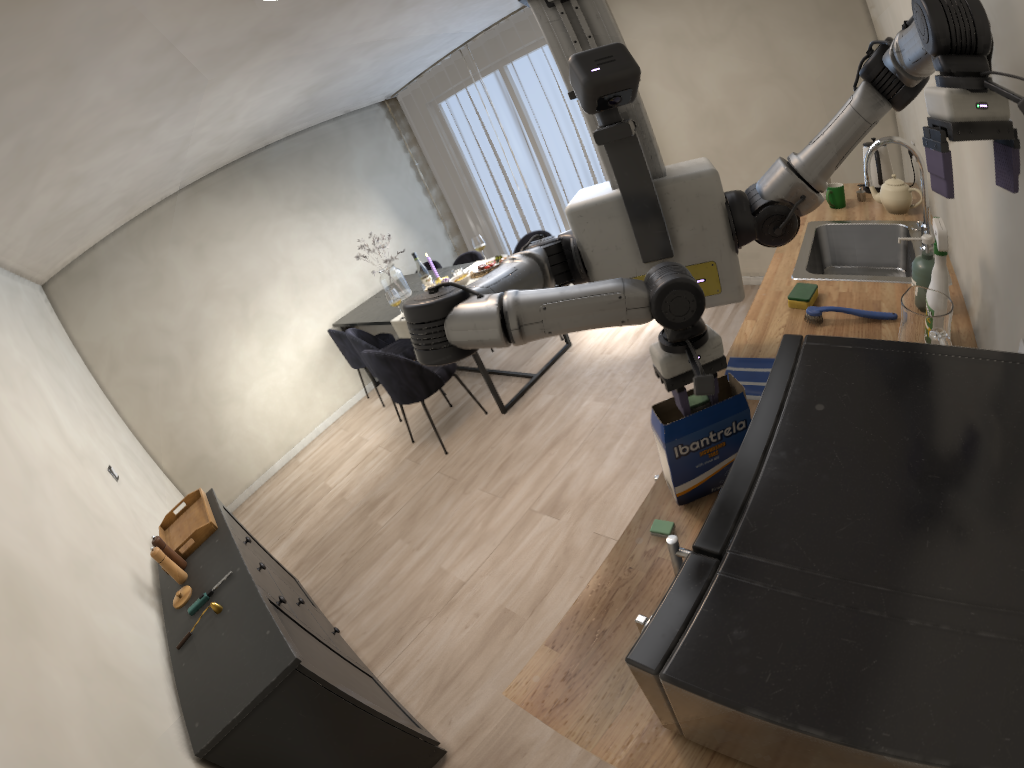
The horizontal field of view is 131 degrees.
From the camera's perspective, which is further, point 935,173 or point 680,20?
point 680,20

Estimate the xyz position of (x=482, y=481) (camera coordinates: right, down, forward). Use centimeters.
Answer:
(-16.2, 53.5, 242.4)

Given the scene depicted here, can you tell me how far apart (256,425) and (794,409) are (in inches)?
153.94

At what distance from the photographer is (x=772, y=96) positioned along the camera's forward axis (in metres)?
2.05

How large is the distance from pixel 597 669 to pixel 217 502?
1843 millimetres

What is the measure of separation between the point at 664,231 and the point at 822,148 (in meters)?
0.33

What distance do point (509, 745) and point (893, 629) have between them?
144.5cm

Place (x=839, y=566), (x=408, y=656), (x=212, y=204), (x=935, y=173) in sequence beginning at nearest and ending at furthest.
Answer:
(x=839, y=566) < (x=935, y=173) < (x=408, y=656) < (x=212, y=204)

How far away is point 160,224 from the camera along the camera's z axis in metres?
2.63

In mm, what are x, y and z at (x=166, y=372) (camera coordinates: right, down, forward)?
(-2732, -91, 2823)

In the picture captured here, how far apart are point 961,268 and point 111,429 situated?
4096 millimetres

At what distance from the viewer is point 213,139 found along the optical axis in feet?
7.20

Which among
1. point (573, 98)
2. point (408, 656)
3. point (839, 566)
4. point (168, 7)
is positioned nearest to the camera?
point (839, 566)

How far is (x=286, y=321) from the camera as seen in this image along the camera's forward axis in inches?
138.84

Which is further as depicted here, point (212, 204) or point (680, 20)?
point (212, 204)

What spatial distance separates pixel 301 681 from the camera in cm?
84.4

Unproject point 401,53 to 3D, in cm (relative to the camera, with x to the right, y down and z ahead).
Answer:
(-80.0, -239.1, 257.2)

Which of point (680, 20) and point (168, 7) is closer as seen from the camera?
point (168, 7)

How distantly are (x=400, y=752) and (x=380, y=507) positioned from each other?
1635 mm

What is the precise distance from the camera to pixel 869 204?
4.364ft

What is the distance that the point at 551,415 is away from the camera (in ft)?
8.81

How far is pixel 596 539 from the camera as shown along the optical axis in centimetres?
180.0

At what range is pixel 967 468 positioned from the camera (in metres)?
0.25
